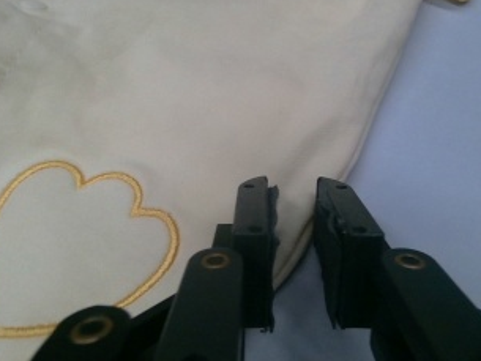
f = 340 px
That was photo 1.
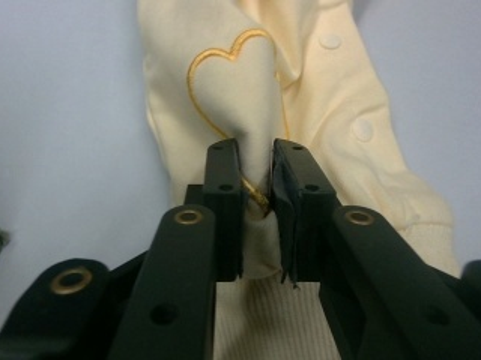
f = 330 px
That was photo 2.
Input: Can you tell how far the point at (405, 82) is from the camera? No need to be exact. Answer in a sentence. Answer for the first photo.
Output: Its depth is about 0.14 m.
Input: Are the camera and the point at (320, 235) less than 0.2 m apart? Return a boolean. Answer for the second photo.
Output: True
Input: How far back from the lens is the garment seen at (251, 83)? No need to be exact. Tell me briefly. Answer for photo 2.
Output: Around 0.11 m.
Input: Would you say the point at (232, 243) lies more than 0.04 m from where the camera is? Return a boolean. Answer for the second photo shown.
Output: True
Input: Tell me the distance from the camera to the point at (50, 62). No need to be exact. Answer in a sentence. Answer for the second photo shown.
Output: The camera is 0.16 m from the point at (50, 62).
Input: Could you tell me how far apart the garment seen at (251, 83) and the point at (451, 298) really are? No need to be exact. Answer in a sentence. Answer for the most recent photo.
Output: It comes to 0.08 m.
